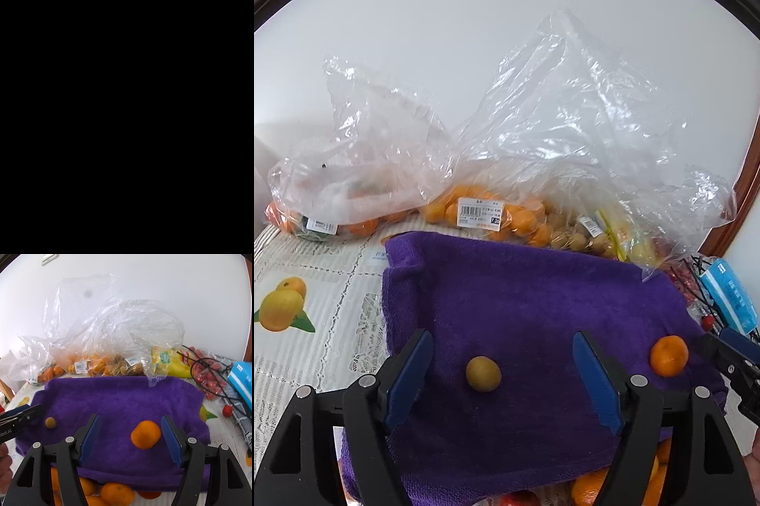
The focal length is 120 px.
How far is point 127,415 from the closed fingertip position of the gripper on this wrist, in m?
0.096

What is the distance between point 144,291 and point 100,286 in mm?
137

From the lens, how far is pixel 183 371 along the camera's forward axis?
27.8 cm

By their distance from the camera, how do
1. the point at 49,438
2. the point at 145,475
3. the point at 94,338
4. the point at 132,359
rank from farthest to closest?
1. the point at 132,359
2. the point at 94,338
3. the point at 49,438
4. the point at 145,475

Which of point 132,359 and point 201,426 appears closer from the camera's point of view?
point 201,426

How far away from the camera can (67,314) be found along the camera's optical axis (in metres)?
0.361

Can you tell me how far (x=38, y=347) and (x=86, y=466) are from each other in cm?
28.8

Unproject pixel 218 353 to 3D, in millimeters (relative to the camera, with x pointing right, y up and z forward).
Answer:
(365, 112, 359)

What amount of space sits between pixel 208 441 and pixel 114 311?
26.0 cm

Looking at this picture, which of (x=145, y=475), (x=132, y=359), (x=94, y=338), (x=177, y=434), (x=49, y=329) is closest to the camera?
(x=177, y=434)

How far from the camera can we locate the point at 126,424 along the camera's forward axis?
0.204 m

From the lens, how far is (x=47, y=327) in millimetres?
392

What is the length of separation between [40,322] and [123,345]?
16.74 inches

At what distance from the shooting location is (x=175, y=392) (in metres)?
0.225

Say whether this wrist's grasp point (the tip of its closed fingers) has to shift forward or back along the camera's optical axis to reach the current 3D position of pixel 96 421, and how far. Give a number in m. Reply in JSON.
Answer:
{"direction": "back", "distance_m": 0.031}

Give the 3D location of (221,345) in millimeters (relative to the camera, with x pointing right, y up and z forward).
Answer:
(366, 140, 338)

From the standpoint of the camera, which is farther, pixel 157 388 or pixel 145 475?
pixel 157 388

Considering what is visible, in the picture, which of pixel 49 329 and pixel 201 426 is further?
pixel 49 329

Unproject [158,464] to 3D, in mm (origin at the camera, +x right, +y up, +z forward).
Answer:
(46, -123, 138)

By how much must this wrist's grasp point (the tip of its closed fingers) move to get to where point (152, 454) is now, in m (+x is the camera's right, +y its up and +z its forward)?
(0.034, -0.071, 0.026)

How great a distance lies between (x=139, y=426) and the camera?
161 mm

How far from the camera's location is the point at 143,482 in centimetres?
9.9

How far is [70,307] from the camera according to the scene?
34.3 centimetres

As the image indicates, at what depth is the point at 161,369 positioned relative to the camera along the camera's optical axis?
26.6 cm

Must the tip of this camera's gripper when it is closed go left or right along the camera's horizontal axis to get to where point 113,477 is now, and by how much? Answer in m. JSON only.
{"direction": "left", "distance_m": 0.023}

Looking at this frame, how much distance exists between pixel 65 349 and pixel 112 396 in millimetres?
168

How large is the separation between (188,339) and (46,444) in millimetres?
498
